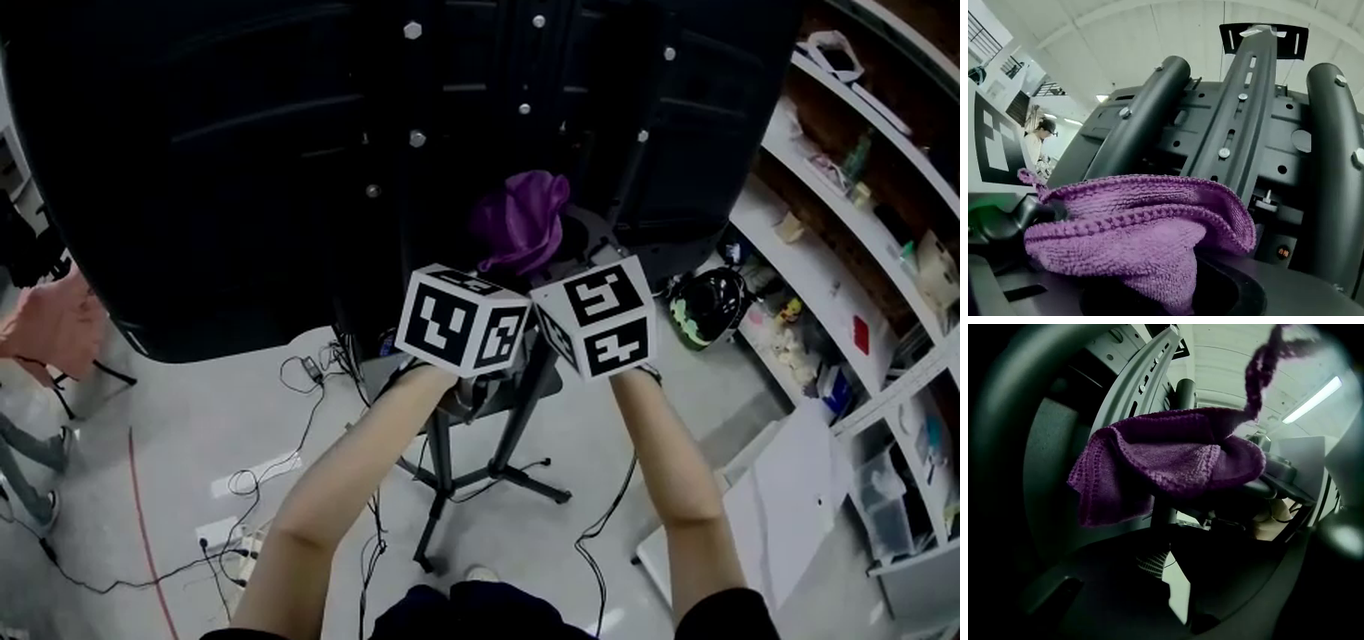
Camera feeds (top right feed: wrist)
the surface at (1183,264) depth from viewpoint: 0.06 m
depth of the purple cloth located at (1135,226): 0.06 m
line length the purple cloth located at (1135,226) to the surface at (1187,77): 0.23 m
camera-nearest of the TV stand located at (1249,114) and the surface at (1176,275): the surface at (1176,275)
farther target (the surface at (1209,60), the surface at (1195,116)): the surface at (1209,60)
farther of the surface at (1233,141) and the surface at (1199,101): the surface at (1199,101)
